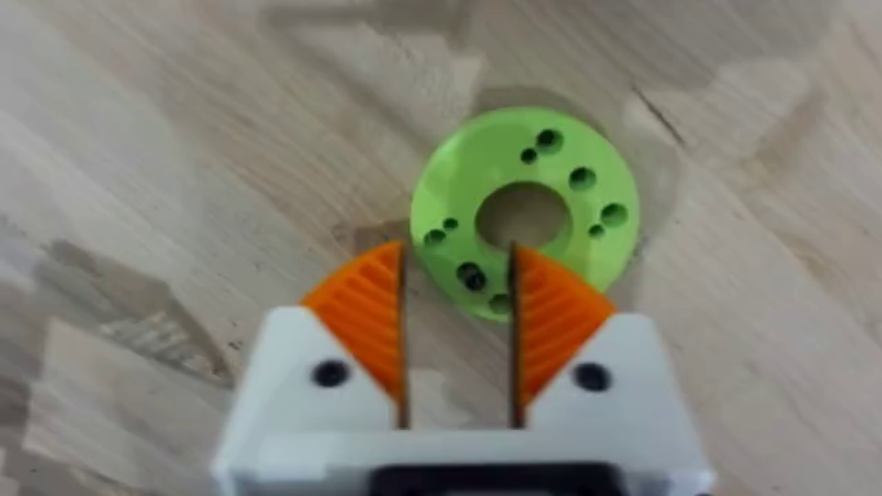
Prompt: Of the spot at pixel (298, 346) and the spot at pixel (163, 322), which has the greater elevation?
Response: The spot at pixel (298, 346).

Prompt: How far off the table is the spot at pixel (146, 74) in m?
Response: 0.000 m.

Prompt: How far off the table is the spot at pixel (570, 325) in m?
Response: 0.109 m.

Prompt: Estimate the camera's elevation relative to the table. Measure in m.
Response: 0.205 m.

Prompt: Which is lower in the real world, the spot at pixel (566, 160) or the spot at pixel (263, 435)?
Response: The spot at pixel (566, 160).

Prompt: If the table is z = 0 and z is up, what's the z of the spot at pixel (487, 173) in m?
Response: 0.020 m.

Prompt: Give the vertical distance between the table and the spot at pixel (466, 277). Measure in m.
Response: 0.016 m.

